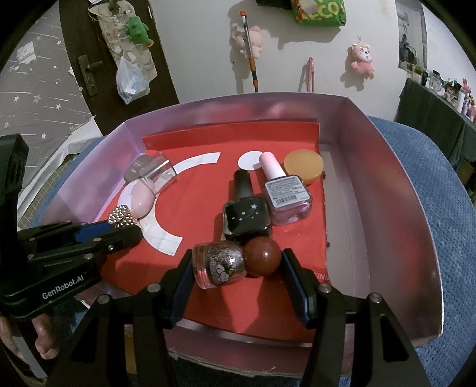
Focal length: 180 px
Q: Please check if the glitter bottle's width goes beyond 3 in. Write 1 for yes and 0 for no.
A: 0
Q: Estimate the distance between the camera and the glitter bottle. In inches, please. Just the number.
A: 4.0
